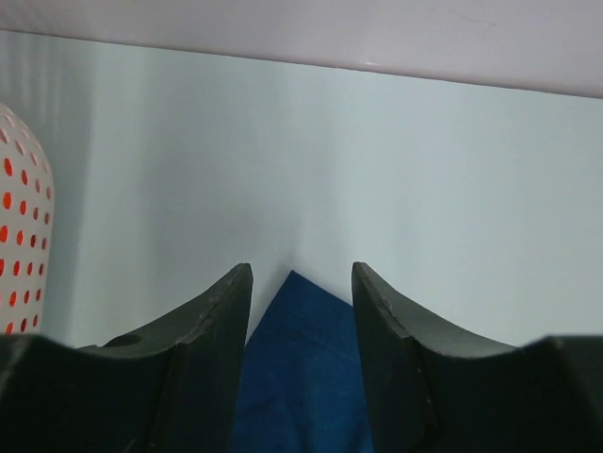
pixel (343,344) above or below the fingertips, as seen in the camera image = below
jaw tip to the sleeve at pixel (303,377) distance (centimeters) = 6
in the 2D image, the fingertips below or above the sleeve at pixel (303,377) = above
